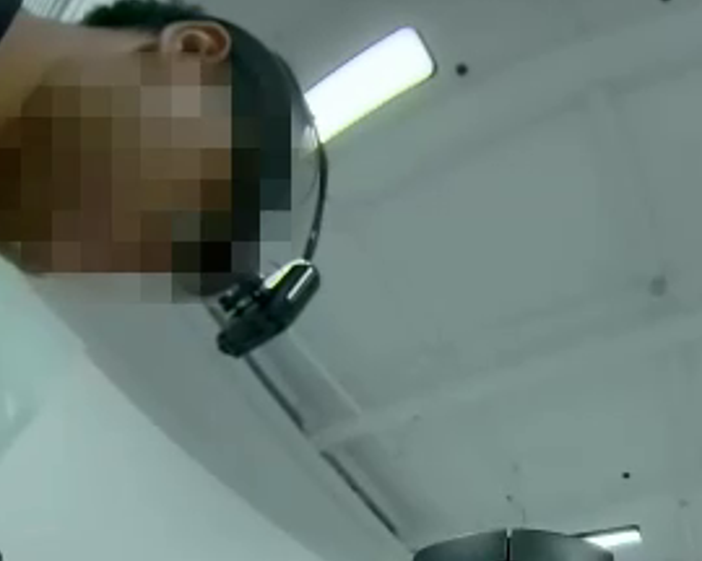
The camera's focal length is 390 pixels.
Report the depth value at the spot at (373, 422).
~300 cm
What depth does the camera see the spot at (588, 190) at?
~195 cm
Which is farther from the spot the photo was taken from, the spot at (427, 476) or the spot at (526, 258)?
the spot at (427, 476)
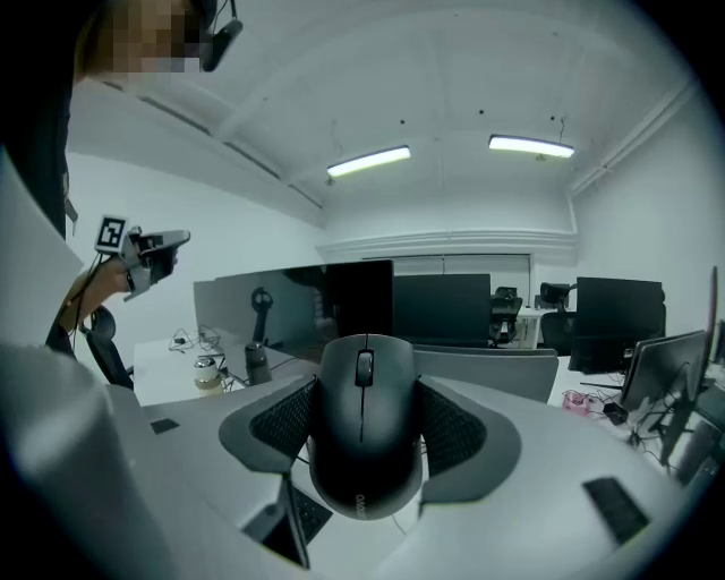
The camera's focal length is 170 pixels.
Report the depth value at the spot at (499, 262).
~300 cm
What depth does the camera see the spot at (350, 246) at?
~364 cm
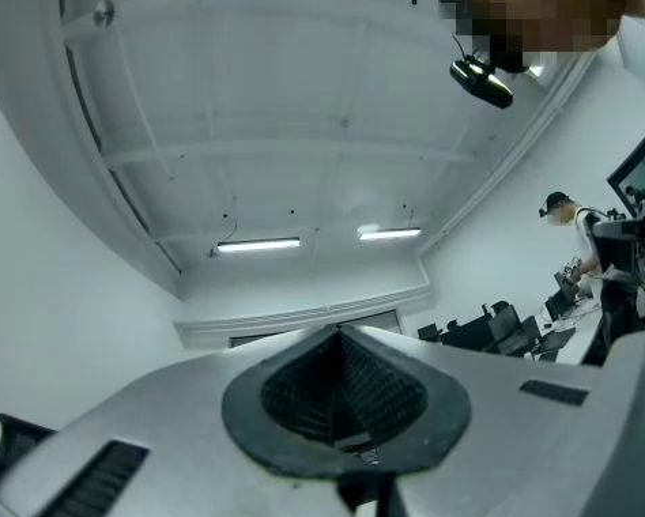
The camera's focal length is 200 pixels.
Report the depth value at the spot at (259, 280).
~422 cm
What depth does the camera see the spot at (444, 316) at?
~435 cm
